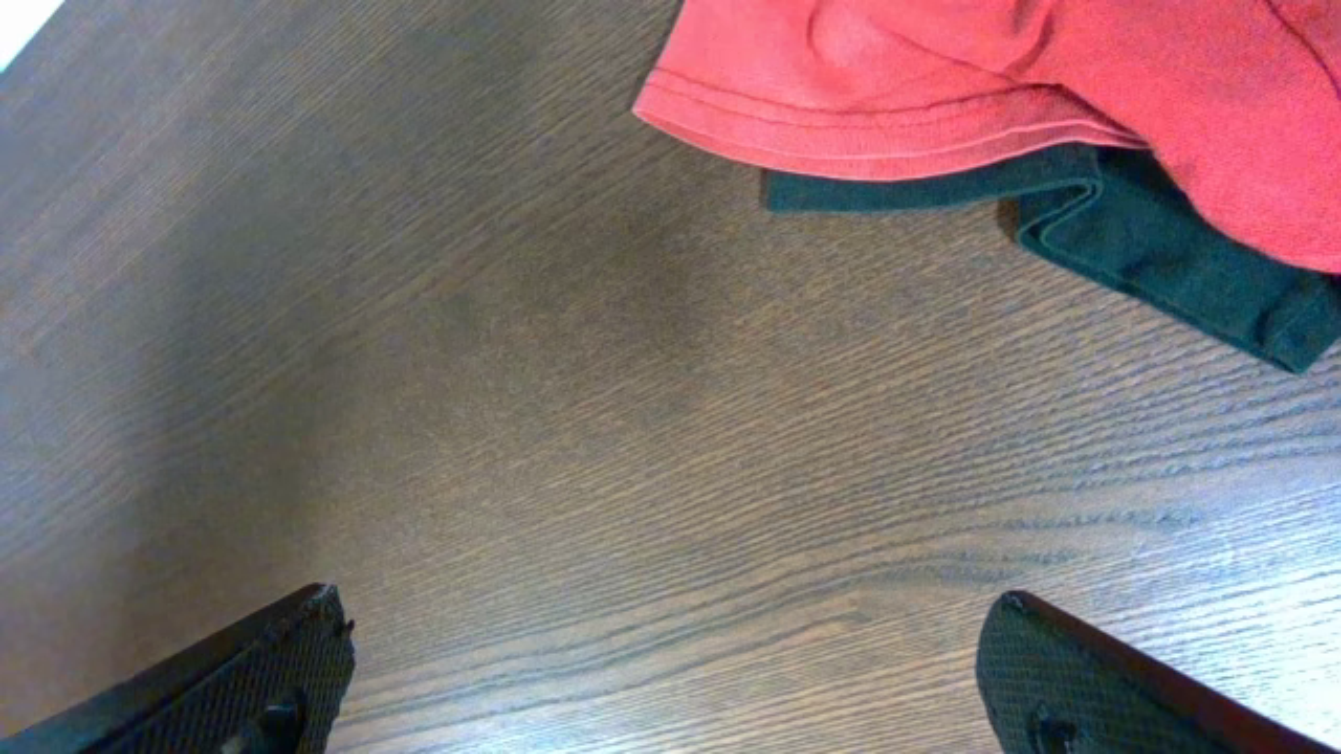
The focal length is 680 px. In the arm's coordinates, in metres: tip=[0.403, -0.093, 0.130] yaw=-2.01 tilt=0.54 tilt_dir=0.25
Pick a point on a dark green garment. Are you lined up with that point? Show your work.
Dark green garment: at (1174, 250)
Spot straight below the gripper: (817, 473)
Offset right in the picture ≈ 0.096 m
Offset up in the picture ≈ 0.067 m
Picture right, in the arm's axes = (cos(yaw), sin(yaw)) = (cos(-2.01), sin(-2.01)) = (-0.425, -0.905)
Picture up, in the arm's axes = (-sin(yaw), cos(yaw)) = (0.905, -0.425)
Move = offset right · picture right + offset up · picture up = 0.096 · (-0.425, -0.905) + 0.067 · (0.905, -0.425) = (0.020, -0.115) m
New position = tip + move = (0.403, -0.093) + (0.020, -0.115) = (0.423, -0.208) m
Length of the move = √(0.020² + (-0.115)²) = 0.117 m
Lined up (within 0.02 m)? 0.117 ≥ 0.02, so no
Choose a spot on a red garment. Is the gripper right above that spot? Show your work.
Red garment: at (1006, 76)
Spot straight below the gripper: (817, 473)
Offset right in the picture ≈ 0.055 m
Offset up in the picture ≈ 0.119 m
Picture right, in the arm's axes = (cos(yaw), sin(yaw)) = (cos(-2.01), sin(-2.01)) = (-0.425, -0.905)
Picture up, in the arm's axes = (-sin(yaw), cos(yaw)) = (0.905, -0.425)
Move = offset right · picture right + offset up · picture up = 0.055 · (-0.425, -0.905) + 0.119 · (0.905, -0.425) = (0.084, -0.100) m
New position = tip + move = (0.403, -0.093) + (0.084, -0.100) = (0.487, -0.193) m
Length of the move = √(0.084² + (-0.100)²) = 0.131 m
Lined up (within 0.02 m)? 0.131 ≥ 0.02, so no
